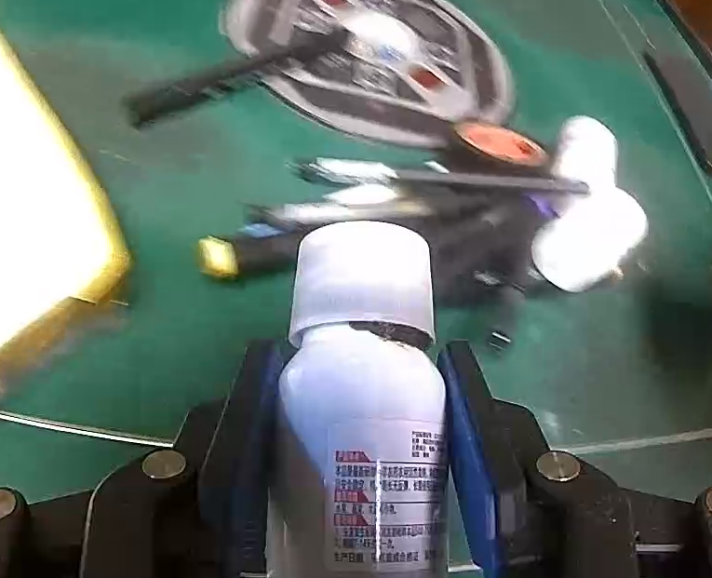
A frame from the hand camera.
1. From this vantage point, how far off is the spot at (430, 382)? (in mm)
Roughly 103 mm.
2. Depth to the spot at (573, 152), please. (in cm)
Approximately 29.5 cm.
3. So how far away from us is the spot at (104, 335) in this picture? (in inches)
Roughly 7.9 in.
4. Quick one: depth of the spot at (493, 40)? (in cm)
About 38.7 cm.
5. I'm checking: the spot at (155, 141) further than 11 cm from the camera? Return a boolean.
true
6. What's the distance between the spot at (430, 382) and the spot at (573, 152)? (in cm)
I'd say 23.8 cm.
